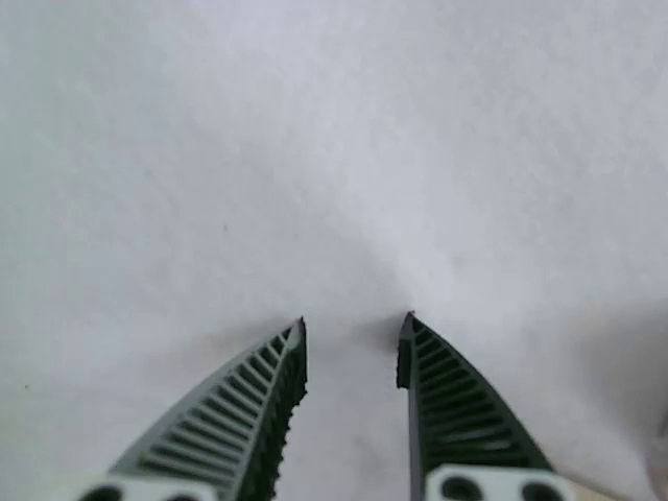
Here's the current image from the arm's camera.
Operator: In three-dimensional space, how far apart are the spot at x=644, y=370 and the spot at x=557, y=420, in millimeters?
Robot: Roughly 26mm.
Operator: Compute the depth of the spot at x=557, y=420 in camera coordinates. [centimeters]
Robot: Looks like 12.8cm.
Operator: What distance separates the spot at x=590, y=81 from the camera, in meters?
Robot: Approximately 0.114m.
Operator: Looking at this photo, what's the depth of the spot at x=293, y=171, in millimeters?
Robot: Approximately 120mm.
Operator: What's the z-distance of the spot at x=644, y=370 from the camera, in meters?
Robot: Looks like 0.125m.
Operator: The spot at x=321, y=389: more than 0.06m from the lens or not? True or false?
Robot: true
